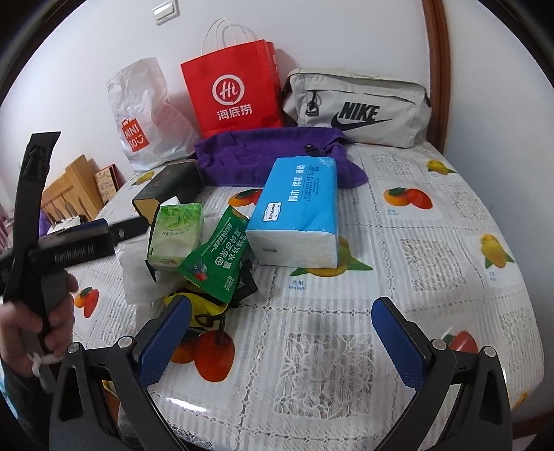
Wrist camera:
Is it more than 10 cm from the camera to the green foil sachet seen at (217, 256)? Return a boolean. Answer: true
The spot at (423, 143) is how far from the camera (centimeters)? Answer: roughly 43.9 cm
Estimate the camera's range to the spot at (420, 154). Give it in centimeters. Answer: roughly 39.1 cm
Checking: how far is the spot at (430, 228) from my camera right now (centimeters)? Answer: roughly 23.8 cm
How far is the green foil sachet seen at (217, 256) to the spot at (185, 145) (centimeters)? Answer: roughly 46.3 cm
Of the spot at (198, 126) and the spot at (256, 343), which sits deeper in the scene? Answer: the spot at (198, 126)
Estimate the camera's range to the spot at (151, 186). Give it in centimeters. Answer: roughly 30.7 cm
i need the depth for the spot at (185, 145)
Give it in centimeters. Answer: roughly 51.6 cm
